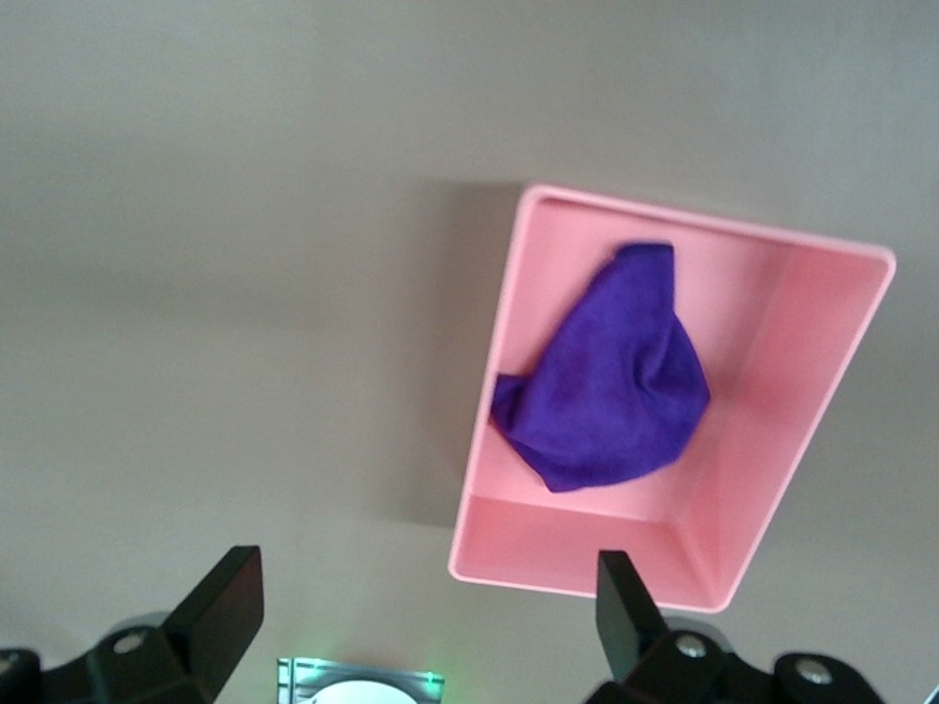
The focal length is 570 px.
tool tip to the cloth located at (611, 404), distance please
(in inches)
Close to 14.0 inches.
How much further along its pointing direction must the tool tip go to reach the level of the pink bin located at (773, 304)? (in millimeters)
Still 312 millimeters.
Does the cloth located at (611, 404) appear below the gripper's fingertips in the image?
No.
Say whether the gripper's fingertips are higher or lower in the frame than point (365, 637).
In the frame, the gripper's fingertips appear higher than point (365, 637).
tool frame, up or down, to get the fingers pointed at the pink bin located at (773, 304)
To aim directly at the pink bin located at (773, 304), the end effector must shift, in its own frame, up.
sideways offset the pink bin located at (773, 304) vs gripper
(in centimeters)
For the pink bin located at (773, 304): 26.3 centimeters to the right.
